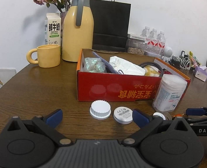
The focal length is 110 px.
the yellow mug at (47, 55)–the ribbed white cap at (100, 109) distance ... 293 mm
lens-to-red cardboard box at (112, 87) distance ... 219 mm
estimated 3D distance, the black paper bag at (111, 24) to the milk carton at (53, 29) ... 302 mm
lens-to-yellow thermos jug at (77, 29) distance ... 384 mm
